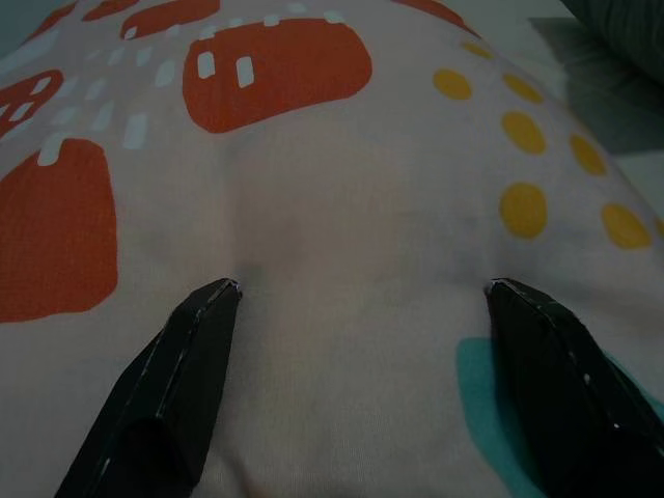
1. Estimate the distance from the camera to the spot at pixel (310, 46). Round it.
15 centimetres
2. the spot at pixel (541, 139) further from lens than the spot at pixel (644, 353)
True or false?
true
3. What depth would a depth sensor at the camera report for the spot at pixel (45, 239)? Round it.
11 centimetres
